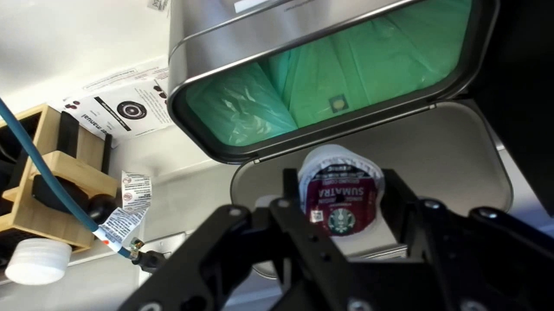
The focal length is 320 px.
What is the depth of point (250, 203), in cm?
29.6
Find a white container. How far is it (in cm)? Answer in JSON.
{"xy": [39, 260], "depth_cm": 40.2}
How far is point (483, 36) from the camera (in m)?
0.227
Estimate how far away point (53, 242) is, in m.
0.420
